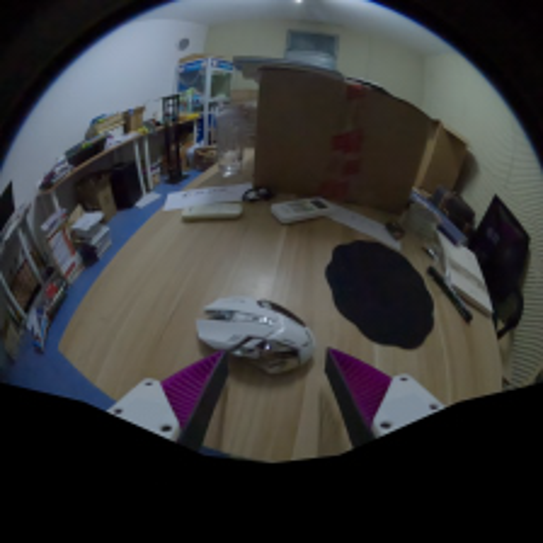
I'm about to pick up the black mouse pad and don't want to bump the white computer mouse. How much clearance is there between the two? 2.9 inches
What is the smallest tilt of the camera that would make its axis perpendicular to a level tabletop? 44 deg
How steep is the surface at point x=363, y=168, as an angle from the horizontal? 88 deg
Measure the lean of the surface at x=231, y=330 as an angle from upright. 69 deg
